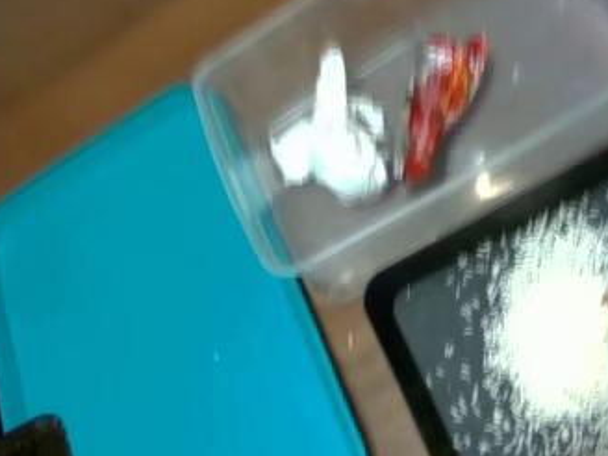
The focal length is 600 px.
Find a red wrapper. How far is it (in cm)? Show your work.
Location: (445, 82)
Opposite edges: (412, 96), (461, 112)
Apparent span = sqrt((461 - 412)^2 + (112 - 96)^2) = 52 px
True span: about 3.9 cm
Depth = focal length * true span / apparent span = 600 * 3.9 / 52 = 45.0 cm
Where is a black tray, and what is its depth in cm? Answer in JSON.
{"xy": [408, 288], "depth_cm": 45.3}
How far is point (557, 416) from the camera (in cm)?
39.7
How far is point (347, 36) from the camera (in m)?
0.484
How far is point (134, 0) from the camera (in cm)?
61.8
